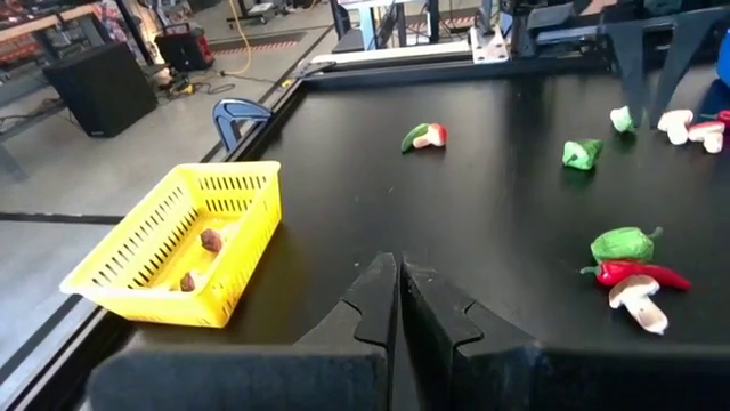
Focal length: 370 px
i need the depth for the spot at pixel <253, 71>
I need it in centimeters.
343.6 centimeters.
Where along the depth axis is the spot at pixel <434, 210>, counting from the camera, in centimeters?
About 33.2 centimeters.
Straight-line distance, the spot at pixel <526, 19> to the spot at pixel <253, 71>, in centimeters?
Best guess: 335.2 centimeters.
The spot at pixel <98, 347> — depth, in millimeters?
265 millimeters, roughly.
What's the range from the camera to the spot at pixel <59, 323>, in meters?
Close to 1.417 meters.
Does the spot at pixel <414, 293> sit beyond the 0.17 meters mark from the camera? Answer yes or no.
No
